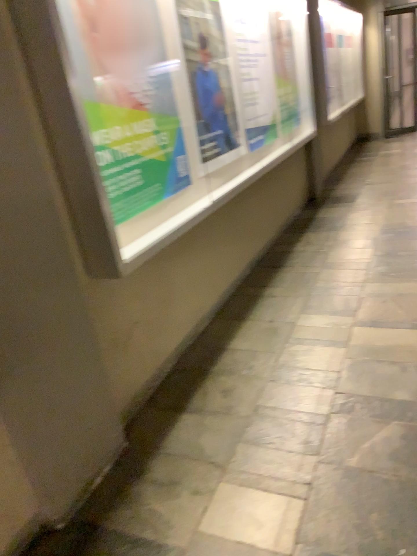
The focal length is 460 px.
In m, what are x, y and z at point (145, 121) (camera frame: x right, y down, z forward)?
(-0.30, -0.73, 2.22)

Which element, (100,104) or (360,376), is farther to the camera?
(360,376)

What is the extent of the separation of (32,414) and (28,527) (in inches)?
16.7

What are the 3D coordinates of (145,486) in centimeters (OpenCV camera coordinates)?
(-24, 84, 179)

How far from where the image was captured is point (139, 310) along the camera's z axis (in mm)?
2244

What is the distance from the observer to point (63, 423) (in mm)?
1667

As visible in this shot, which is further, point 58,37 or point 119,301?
point 119,301

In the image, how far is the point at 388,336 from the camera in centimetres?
248

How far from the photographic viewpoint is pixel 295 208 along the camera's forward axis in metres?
4.82

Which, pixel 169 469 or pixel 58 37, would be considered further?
pixel 169 469

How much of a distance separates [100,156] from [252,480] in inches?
54.4

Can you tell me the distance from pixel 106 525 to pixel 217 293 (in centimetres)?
169

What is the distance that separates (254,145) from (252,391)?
2.11 metres

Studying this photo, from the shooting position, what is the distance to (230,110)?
10.4ft

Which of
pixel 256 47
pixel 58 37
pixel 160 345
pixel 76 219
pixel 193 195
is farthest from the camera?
pixel 256 47

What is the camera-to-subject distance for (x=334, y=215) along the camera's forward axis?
15.6 feet

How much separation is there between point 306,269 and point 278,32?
2.20 meters

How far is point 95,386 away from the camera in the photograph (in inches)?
72.4

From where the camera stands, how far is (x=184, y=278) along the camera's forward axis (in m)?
2.68

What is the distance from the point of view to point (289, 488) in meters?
1.67

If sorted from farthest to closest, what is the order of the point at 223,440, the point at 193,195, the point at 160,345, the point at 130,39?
the point at 193,195 > the point at 160,345 > the point at 130,39 > the point at 223,440

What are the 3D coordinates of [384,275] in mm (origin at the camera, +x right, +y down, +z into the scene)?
(1224, 27, 3182)

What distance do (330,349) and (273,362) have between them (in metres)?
0.31
